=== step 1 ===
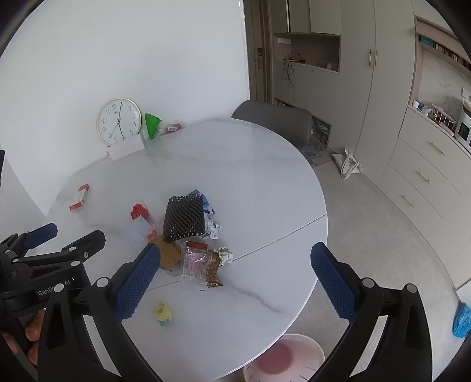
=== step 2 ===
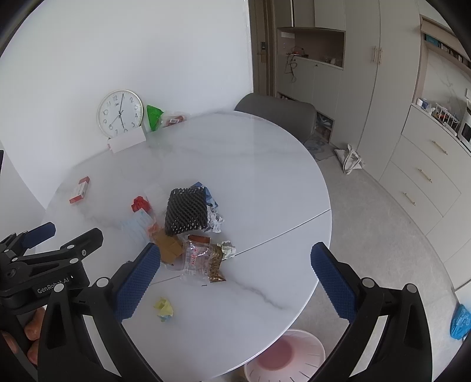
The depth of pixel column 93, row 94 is 579 mm.
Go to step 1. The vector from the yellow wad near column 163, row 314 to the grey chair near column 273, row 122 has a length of 910 mm.
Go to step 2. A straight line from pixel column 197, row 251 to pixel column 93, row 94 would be 885 mm long.
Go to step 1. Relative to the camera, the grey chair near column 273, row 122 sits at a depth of 866 mm.
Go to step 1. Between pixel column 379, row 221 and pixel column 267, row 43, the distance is 2690 mm.
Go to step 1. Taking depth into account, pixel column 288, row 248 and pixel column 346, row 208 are 1286 mm apart.
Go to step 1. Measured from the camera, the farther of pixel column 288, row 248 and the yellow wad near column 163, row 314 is pixel column 288, row 248.
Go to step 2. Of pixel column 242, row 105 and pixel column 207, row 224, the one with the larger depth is pixel column 242, row 105.
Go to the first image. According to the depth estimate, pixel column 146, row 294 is 342 mm from the camera.
